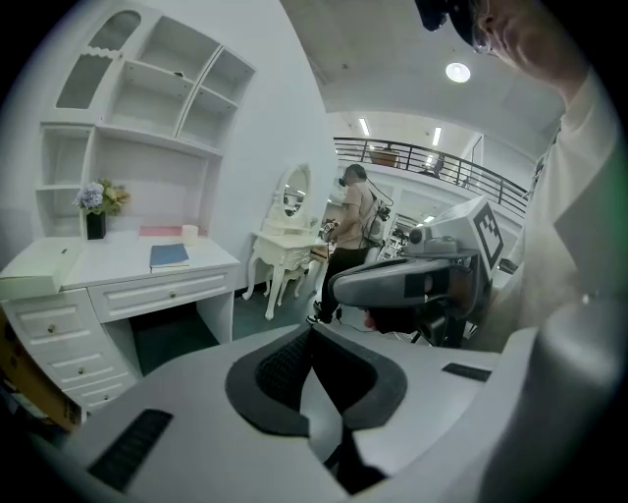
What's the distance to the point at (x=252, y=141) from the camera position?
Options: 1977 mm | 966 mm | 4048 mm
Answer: 966 mm
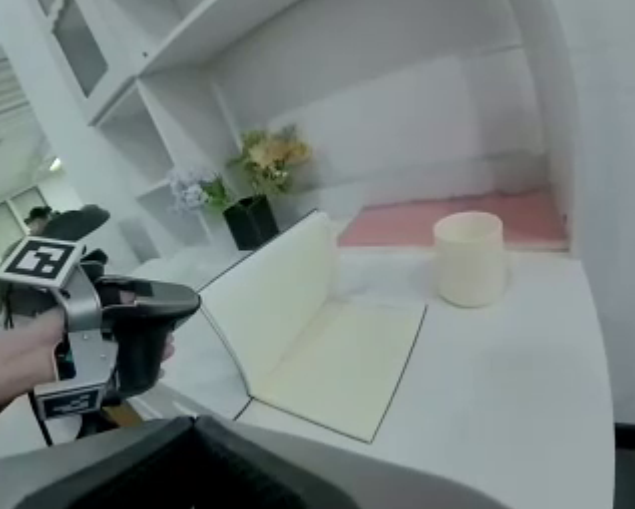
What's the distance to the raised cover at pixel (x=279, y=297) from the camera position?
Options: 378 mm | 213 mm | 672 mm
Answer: 378 mm
